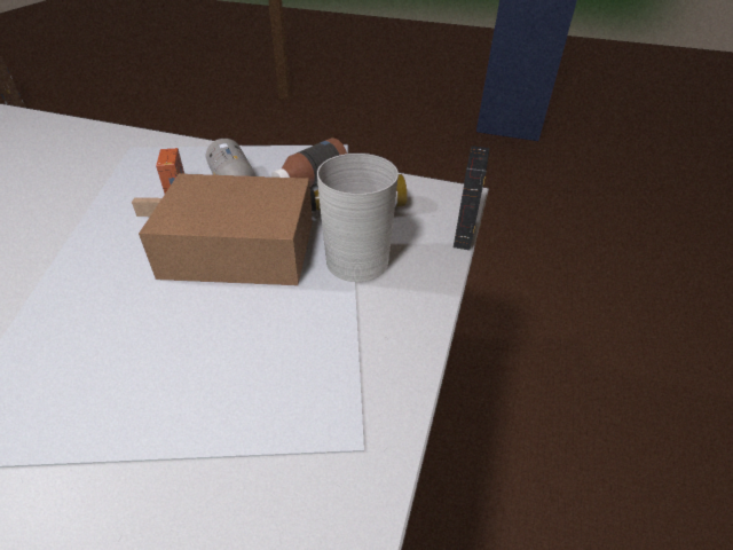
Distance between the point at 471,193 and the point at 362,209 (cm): 15.3
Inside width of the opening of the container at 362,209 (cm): 8.6
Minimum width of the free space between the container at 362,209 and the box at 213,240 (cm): 2.6
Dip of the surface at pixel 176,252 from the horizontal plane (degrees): 90
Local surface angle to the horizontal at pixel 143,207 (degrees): 88
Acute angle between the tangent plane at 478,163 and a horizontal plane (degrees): 1
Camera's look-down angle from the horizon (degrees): 42
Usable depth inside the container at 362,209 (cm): 12.5
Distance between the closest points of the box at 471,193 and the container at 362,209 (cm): 8.7
